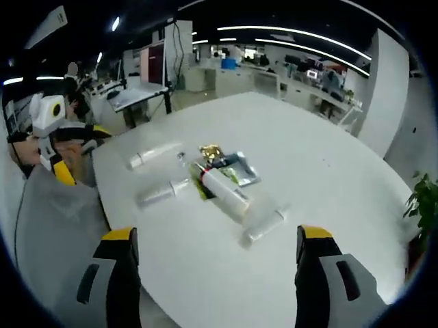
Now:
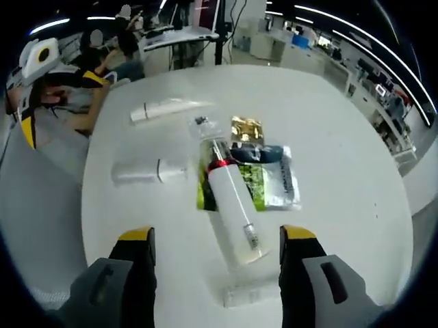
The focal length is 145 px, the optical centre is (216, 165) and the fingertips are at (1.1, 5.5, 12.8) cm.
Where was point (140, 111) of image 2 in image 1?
[137, 159]
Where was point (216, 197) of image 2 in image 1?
[212, 190]
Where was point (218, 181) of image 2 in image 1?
[209, 178]
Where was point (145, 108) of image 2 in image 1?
[140, 156]
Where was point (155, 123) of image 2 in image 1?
[148, 165]
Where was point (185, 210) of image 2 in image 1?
[196, 204]
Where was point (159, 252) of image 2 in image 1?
[191, 233]
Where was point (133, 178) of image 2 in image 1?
[156, 196]
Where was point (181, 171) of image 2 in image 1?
[185, 183]
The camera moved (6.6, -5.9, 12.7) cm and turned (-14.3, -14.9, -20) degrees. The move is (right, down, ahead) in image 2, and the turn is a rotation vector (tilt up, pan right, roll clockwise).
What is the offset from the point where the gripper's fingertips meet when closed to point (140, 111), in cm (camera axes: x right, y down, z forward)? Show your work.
In image 1: (137, 159)
Lens distortion: large, but it has little effect on this depth
Corrected for the turn = (137, 159) rotated by (14.3, 14.9, 20) degrees = (189, 105)
Shift in x = 189 − 140 = 49 px
Pixels from centre = 189 − 216 = -27 px
Depth = (focal length × move right − pixels from centre × move ahead) ÷ shift = (145 × 6.6 − (-27) × 12.7) ÷ 49 = (957 − (-342.9)) ÷ 49 = 1299.9 ÷ 49 = 26.5 cm
Right of the camera ≈ -16.2 cm
Down from the camera ≈ -11.4 cm
Offset = (right, down, depth) − fingertips = (-16.2, -11.4, 26.5) − (1.1, 5.5, 12.8) = (-17.3, -16.9, 13.7) cm
Between the fingers? no
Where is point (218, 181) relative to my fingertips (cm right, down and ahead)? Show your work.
In image 1: (209, 178)
Lens distortion: small
Corrected for the turn = (209, 178) rotated by (14.3, 14.9, 20) degrees = (249, 145)
Shift in y = 145 − 181 = -36 px
Pixels from centre = 145 − 165 = -20 px
Depth = (focal length × move down − pixels from centre × move ahead) ÷ shift = (145 × (-5.9) − (-20) × 12.7) ÷ (-36) = (-855.5 − (-254)) ÷ (-36) = -601.5 ÷ (-36) = 16.7 cm
Right of the camera = (x − centre x) × depth ÷ focal length = (218 − 216) × 16.7 ÷ 145 = 0.2 cm
Down from the camera = (y − centre y) × depth ÷ focal length = (181 − 165) × 16.7 ÷ 145 = 1.8 cm
Offset = (right, down, depth) − fingertips = (0.2, 1.8, 16.7) − (1.1, 5.5, 12.8) = (-0.9, -3.7, 3.9) cm
Between the fingers? no
